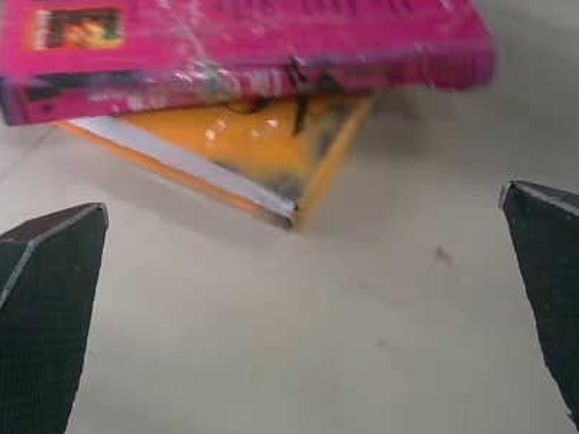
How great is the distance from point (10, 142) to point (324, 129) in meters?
0.137

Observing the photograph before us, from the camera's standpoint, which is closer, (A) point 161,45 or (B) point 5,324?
(B) point 5,324

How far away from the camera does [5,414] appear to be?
6.3 centimetres

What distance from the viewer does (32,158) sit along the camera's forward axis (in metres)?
0.235

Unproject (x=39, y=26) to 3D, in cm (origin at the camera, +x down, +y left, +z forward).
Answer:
(-8.0, 10.5, 22.9)

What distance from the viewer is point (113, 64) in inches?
8.67

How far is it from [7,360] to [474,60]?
0.742 feet

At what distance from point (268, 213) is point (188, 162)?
0.125ft

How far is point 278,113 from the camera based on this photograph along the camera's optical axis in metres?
0.241

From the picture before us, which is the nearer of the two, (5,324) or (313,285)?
(5,324)

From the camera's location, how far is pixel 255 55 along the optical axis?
0.743ft

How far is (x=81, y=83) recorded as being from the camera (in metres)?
0.219

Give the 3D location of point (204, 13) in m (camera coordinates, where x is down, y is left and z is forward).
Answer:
(-0.087, 0.036, 0.239)

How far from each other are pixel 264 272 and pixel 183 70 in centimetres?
8.6

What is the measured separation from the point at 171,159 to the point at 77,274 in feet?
0.482

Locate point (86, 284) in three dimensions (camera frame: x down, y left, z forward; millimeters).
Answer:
(10, 32, 87)

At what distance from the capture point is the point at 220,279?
20.5 cm

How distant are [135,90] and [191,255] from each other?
0.235 ft

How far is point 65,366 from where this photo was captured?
0.078m

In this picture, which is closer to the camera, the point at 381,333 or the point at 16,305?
the point at 16,305

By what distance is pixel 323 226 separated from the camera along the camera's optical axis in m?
0.220
